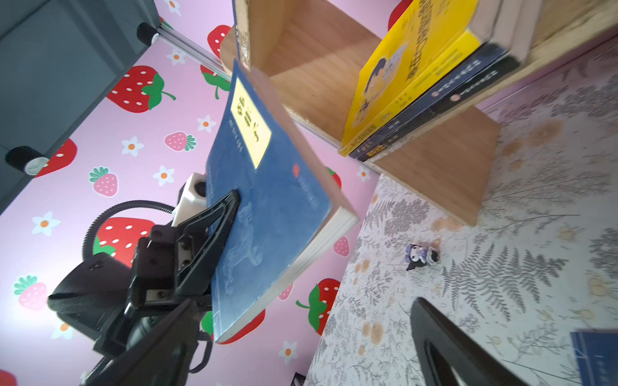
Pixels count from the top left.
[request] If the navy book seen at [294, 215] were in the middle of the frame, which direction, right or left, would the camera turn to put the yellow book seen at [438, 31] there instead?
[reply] right
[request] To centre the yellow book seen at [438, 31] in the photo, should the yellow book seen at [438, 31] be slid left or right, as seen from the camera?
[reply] left
